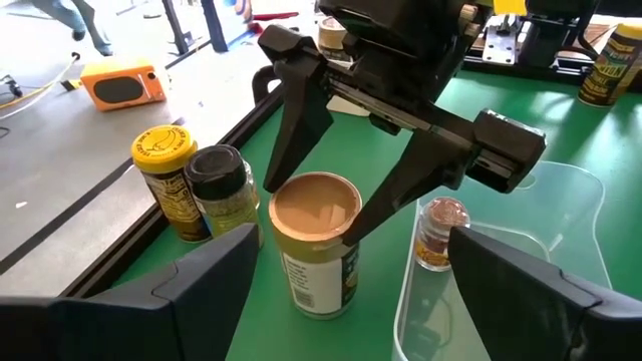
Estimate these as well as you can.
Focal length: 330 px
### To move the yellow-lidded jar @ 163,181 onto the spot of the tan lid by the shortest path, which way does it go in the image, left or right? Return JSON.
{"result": "right"}

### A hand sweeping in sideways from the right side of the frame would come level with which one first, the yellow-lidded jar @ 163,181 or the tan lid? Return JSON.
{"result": "the tan lid"}

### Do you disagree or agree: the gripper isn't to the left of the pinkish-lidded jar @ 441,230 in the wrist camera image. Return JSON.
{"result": "disagree"}

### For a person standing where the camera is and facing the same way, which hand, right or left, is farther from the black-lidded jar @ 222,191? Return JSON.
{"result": "right"}

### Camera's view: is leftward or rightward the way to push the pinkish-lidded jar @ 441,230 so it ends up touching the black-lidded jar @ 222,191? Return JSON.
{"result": "leftward"}

